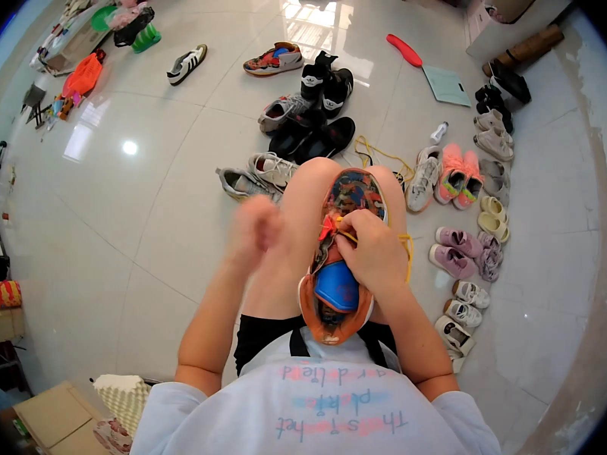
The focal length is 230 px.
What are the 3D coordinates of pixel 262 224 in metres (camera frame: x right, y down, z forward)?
(-0.056, -0.004, 0.318)

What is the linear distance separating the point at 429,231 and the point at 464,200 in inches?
8.71

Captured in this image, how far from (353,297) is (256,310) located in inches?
7.59

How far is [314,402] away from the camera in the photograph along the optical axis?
0.714ft

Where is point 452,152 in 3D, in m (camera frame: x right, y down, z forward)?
(0.680, -0.342, 0.862)

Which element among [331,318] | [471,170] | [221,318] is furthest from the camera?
[471,170]

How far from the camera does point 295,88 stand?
37.61 inches

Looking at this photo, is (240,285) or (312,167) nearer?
(240,285)

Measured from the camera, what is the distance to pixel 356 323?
311 millimetres

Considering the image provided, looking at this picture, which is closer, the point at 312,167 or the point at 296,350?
the point at 296,350

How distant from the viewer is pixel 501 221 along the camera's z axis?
2.828ft

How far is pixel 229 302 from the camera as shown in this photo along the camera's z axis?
0.317 m

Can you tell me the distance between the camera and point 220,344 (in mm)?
319

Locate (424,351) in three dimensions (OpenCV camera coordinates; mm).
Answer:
(187, 189, 286)

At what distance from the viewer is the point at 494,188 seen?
0.963 metres

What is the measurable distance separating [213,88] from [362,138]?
2.573ft

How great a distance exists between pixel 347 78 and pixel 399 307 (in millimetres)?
966

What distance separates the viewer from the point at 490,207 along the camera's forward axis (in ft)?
2.863

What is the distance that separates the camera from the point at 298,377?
244 mm

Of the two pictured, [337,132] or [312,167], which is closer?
[312,167]

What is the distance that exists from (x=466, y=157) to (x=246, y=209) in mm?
1052

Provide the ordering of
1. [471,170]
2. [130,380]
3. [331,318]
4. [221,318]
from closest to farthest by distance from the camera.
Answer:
[221,318], [331,318], [130,380], [471,170]

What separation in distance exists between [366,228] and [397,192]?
6.49 inches
